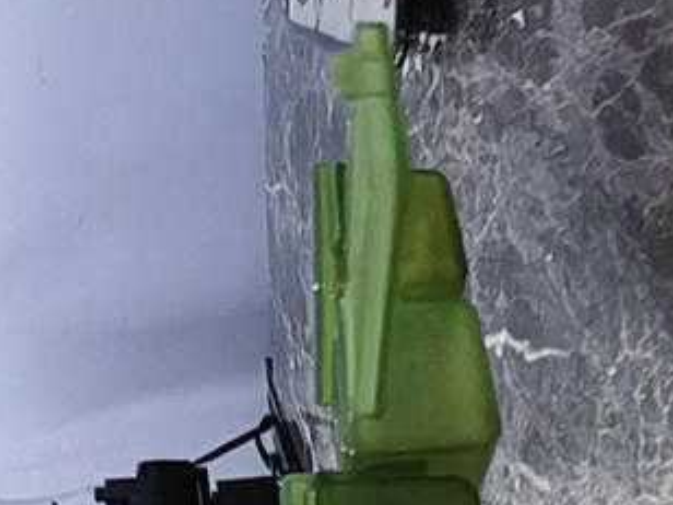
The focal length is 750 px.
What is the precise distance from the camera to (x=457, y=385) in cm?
9.4

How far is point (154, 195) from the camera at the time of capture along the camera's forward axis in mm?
710

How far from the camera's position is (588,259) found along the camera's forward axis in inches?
5.74

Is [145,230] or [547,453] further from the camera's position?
[145,230]

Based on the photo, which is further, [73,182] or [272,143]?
[73,182]

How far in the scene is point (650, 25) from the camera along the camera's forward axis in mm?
117

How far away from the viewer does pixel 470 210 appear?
0.674ft

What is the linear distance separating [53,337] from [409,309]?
0.703 metres

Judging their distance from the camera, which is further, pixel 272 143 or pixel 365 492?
pixel 272 143

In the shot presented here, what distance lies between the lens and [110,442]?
0.771 m

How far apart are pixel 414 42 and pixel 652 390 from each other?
154 mm

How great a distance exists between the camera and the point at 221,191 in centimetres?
72.0

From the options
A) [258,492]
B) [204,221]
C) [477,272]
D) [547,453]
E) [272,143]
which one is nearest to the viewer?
[547,453]

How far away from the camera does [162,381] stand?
763mm

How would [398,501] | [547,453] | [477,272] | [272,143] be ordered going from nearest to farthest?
[398,501] → [547,453] → [477,272] → [272,143]

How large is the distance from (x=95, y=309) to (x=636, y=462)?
670mm

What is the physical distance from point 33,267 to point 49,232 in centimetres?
4.0

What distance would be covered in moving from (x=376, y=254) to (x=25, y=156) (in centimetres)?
67.0

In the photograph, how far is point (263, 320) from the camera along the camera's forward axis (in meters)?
0.763

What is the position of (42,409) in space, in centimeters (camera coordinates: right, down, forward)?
(-31.3, 17.0, 74.7)

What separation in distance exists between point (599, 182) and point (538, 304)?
40mm

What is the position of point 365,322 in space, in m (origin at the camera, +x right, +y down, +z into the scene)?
(0.003, 0.008, 0.089)

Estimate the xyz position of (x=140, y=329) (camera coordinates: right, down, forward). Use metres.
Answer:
(-0.199, 0.079, 0.743)
